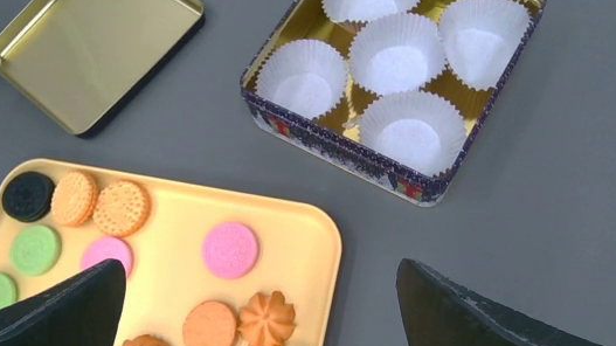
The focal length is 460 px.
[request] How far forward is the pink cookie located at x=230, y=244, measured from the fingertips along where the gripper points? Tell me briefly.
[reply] Roughly 5.0 inches ahead of the tips.
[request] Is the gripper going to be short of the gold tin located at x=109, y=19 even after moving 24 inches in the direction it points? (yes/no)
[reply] no
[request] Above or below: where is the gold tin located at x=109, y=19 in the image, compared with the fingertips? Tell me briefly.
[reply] The gold tin located at x=109, y=19 appears above the fingertips in the image.
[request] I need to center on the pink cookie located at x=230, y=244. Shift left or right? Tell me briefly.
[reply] Easy: left.
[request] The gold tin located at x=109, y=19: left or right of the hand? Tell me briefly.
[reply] The gold tin located at x=109, y=19? left.
